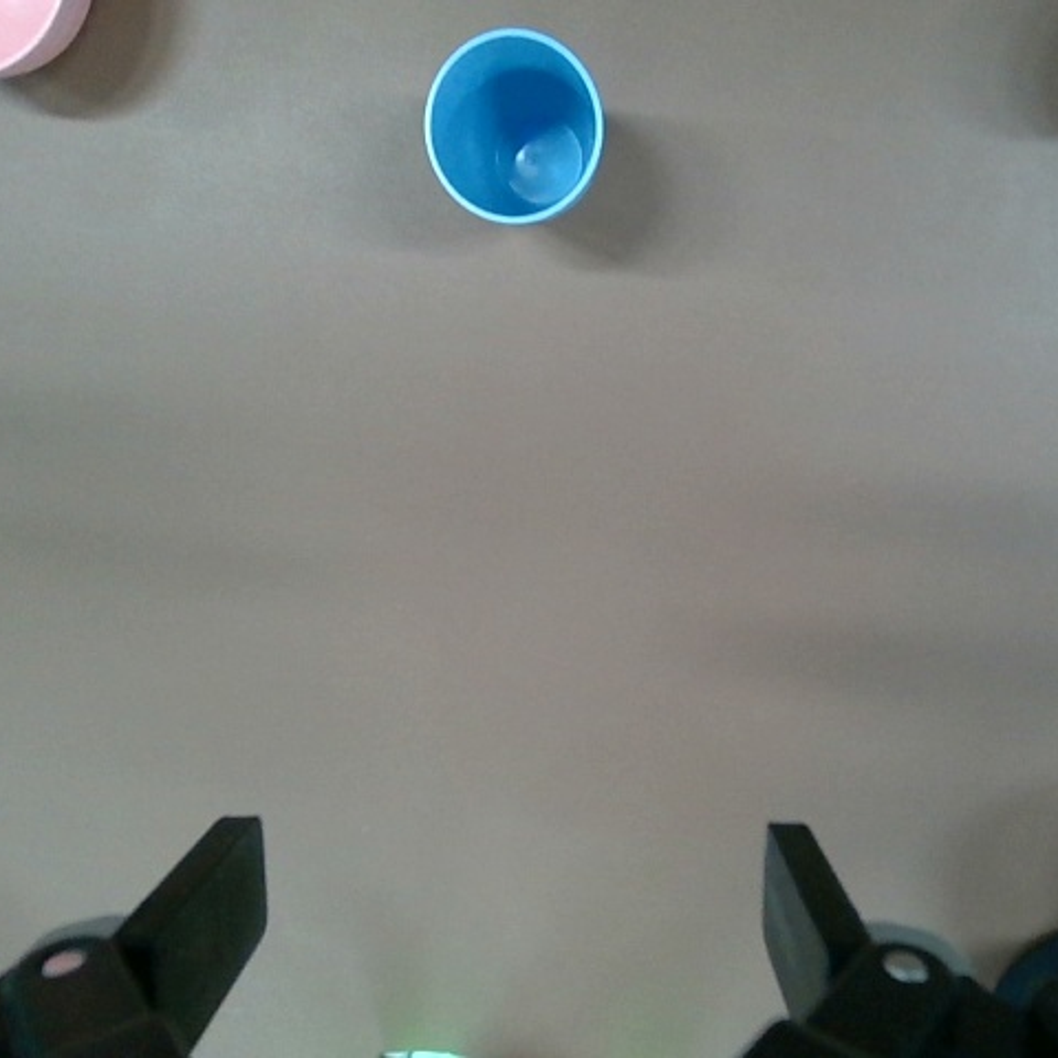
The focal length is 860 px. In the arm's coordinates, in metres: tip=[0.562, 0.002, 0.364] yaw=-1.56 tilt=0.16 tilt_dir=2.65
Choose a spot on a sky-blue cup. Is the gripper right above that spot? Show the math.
Sky-blue cup: at (512, 104)
Where the gripper would land: (601, 476)
Gap right in the picture ≈ -0.043 m
Gap up in the picture ≈ 0.201 m
Picture right, in the arm's axes = (cos(yaw), sin(yaw)) = (cos(-1.56), sin(-1.56)) = (0.011, -1.000)
Picture up, in the arm's axes = (-sin(yaw), cos(yaw)) = (1.000, 0.011)
Move = gap right × picture right + gap up × picture up = -0.043 × (0.011, -1.000) + 0.201 × (1.000, 0.011) = (0.201, 0.045) m
New position = tip + move = (0.562, 0.002) + (0.201, 0.045) = (0.763, 0.047) m
Length of the move = √(0.201² + 0.045²) = 0.206 m
Lined up (within 0.02 m)? 0.206 ≥ 0.02, so no
